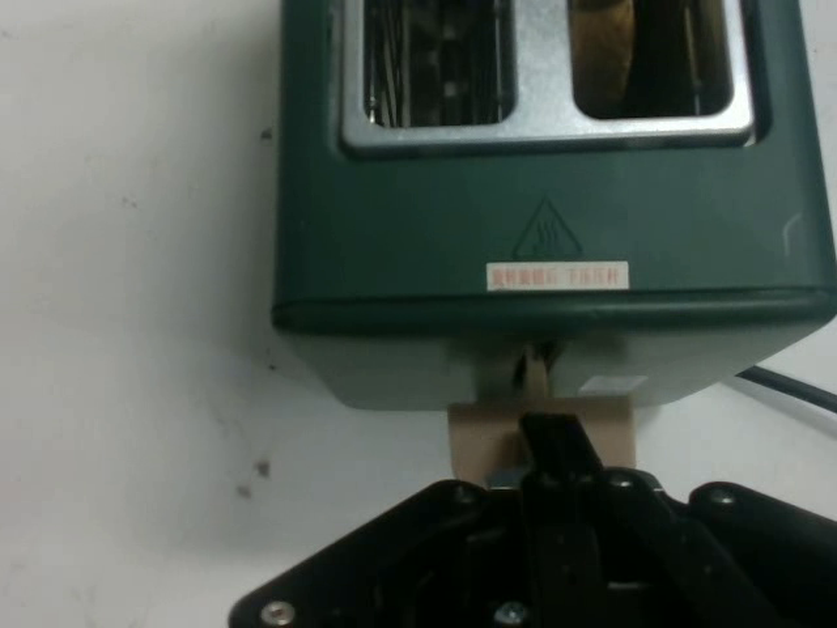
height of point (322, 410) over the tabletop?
It's 0 millimetres up.
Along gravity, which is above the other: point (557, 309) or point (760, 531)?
It's point (760, 531).
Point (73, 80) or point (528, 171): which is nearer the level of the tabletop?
Point (73, 80) is lower.
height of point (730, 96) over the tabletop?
Its height is 166 millimetres.
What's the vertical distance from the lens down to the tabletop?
The camera is at 332 millimetres.
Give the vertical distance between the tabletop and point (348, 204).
Its height is 164 millimetres.
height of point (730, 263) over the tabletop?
It's 165 millimetres up.
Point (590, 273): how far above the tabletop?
It's 165 millimetres up.
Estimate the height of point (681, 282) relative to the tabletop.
It's 165 millimetres up.
